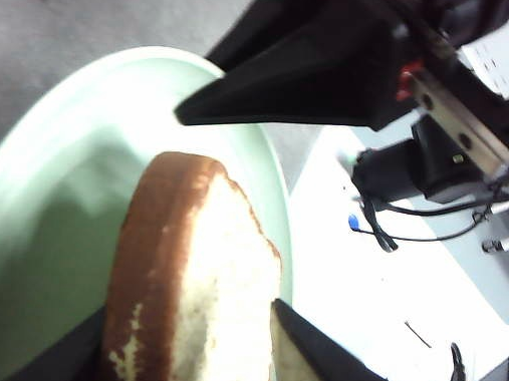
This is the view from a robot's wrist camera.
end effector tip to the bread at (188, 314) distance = 1.2 inches
